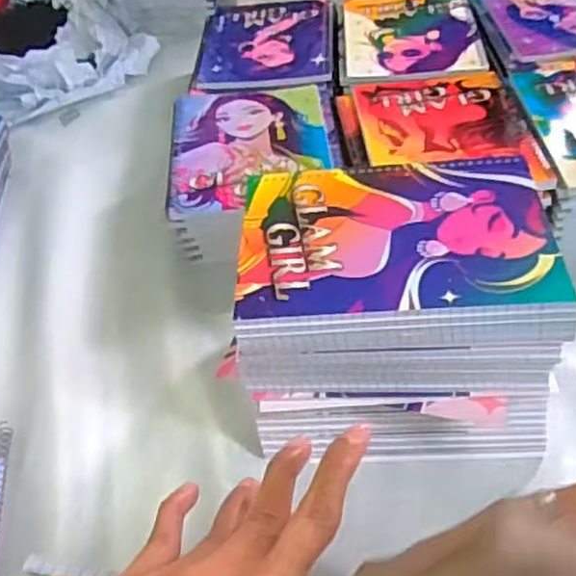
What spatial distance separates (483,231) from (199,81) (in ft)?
1.47

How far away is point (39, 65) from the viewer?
875 mm

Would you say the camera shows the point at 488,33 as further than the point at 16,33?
No

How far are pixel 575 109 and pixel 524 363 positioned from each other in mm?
342

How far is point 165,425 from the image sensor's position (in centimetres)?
53.5

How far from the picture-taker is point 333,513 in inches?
10.36

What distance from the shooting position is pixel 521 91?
706mm

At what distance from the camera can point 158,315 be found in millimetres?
635

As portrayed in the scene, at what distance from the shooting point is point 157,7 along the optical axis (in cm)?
101.5

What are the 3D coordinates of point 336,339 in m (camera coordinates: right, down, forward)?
(0.029, 0.031, 0.424)

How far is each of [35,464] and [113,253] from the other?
24.1cm

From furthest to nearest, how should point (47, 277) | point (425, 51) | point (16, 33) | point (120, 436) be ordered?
point (16, 33)
point (425, 51)
point (47, 277)
point (120, 436)

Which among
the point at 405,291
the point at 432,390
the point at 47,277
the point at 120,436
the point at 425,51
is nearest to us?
the point at 405,291

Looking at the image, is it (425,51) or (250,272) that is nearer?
(250,272)

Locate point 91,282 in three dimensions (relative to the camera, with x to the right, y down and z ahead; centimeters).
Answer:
(-18.6, -0.5, 65.8)

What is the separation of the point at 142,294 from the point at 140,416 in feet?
0.50

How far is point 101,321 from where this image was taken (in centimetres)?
62.0

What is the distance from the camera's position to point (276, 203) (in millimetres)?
489

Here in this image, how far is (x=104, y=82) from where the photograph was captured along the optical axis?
918 millimetres

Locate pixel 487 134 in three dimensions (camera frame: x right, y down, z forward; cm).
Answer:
(18.5, -14.2, 65.5)

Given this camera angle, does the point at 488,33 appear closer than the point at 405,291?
No

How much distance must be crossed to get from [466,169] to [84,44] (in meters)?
0.62

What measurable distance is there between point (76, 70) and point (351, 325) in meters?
0.65
